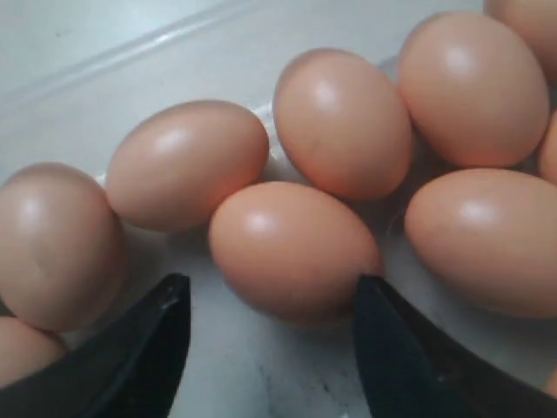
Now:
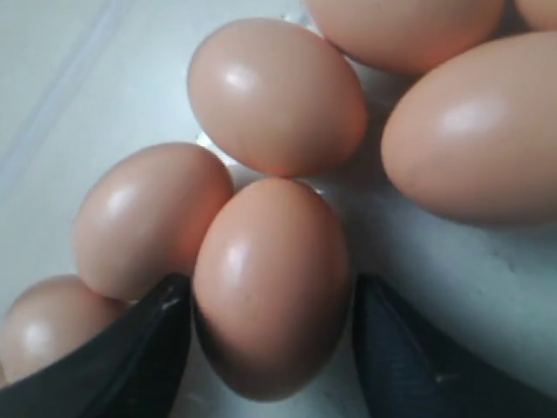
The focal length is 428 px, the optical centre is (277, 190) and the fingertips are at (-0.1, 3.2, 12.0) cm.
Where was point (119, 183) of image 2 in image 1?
[176, 125]
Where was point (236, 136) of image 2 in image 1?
[312, 138]
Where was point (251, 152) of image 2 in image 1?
[312, 157]
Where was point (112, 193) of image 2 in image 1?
[166, 131]
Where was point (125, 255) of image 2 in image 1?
[155, 187]
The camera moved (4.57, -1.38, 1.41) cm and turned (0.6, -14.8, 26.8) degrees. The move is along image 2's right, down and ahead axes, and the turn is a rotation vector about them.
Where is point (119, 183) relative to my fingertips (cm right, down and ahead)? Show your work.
In image 1: (176, 125)
Lens distortion: small
Corrected for the turn = (176, 125) rotated by (-0.6, 14.8, -26.8) degrees = (268, 157)
Shift in x = 268 - 119 = 149 px
Pixels from centre = 268 - 277 = -9 px
Depth = (focal length · move right - pixels from centre · move ahead) / shift = (428 · 4.57 - (-9) · 1.41) / 149 = (1955.96 - (-12.69)) / 149 = 1968.65 / 149 = 13.2 cm
Right of the camera = (x - centre x) · depth / focal length = (119 - 277) · 13.2 / 428 = -4.9 cm
Down from the camera = (y - centre y) · depth / focal length = (183 - 190) · 13.2 / 428 = -0.2 cm
Offset = (right, down, depth) - fingertips = (-4.9, -0.2, 13.2) - (-0.1, 3.2, 12.0) = (-4.8, -3.4, 1.2) cm
If I closed now, would that point be between the fingertips? no
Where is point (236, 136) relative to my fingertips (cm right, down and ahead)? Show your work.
In image 1: (312, 138)
Lens distortion: small
Corrected for the turn = (312, 138) rotated by (-0.6, 14.8, -26.8) degrees = (396, 103)
Shift in x = 396 - 236 = 160 px
Pixels from centre = 396 - 277 = 119 px
Depth = (focal length · move right - pixels from centre · move ahead) / shift = (428 · 4.57 - 119 · 1.41) / 160 = (1955.96 - 167.79) / 160 = 1788.17 / 160 = 11.2 cm
Right of the camera = (x - centre x) · depth / focal length = (236 - 277) · 11.2 / 428 = -1.1 cm
Down from the camera = (y - centre y) · depth / focal length = (136 - 190) · 11.2 / 428 = -1.4 cm
Offset = (right, down, depth) - fingertips = (-1.1, -1.4, 11.2) - (-0.1, 3.2, 12.0) = (-1.0, -4.6, -0.8) cm
If I closed now, would that point be between the fingertips? no
